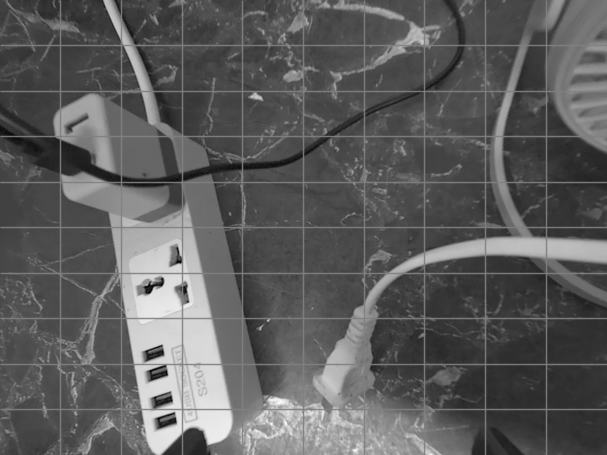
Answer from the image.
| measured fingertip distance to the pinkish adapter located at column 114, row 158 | 133 mm |
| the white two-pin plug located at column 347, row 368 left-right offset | Right: 3 mm |
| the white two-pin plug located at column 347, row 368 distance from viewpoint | 149 mm |
